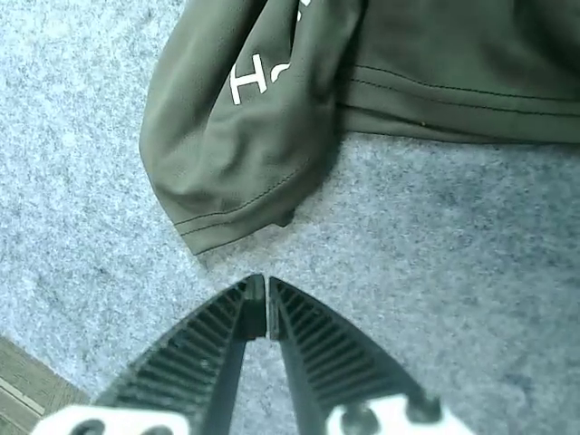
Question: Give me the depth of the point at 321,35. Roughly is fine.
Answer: 16 centimeters

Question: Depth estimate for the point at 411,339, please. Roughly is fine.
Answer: 20 centimeters

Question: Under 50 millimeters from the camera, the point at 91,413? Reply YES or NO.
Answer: NO

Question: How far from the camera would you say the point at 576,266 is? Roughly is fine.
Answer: 18 centimeters

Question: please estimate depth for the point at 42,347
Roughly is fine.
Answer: 26 centimeters

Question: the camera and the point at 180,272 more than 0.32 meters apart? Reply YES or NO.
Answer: NO

